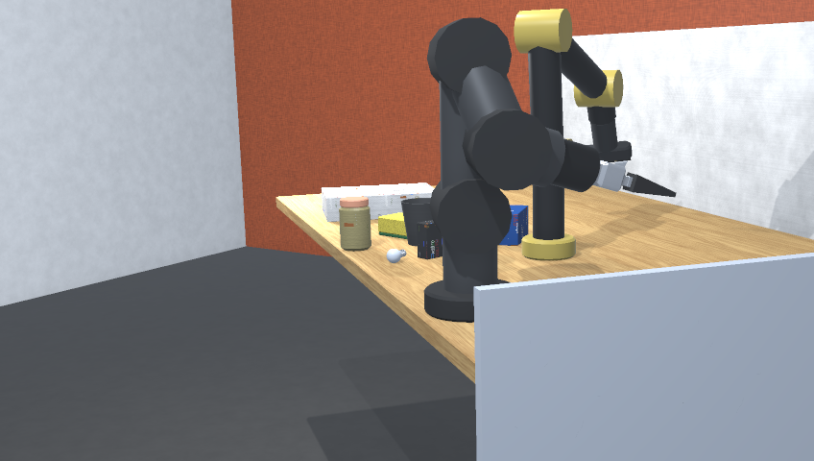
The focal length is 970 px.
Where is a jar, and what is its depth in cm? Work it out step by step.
Location: (354, 224)
Opposite edges: (354, 197), (356, 251)
Size in pixels = √((356 - 354)² + (251 - 197)²) = 54 px
Real size ≈ 10.4 cm
Depth = focal length · real size / size in pixels = 970 · 10.4 / 54 = 186.8 cm
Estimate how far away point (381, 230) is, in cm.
204.0
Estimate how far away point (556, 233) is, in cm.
175.5
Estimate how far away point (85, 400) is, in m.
3.229
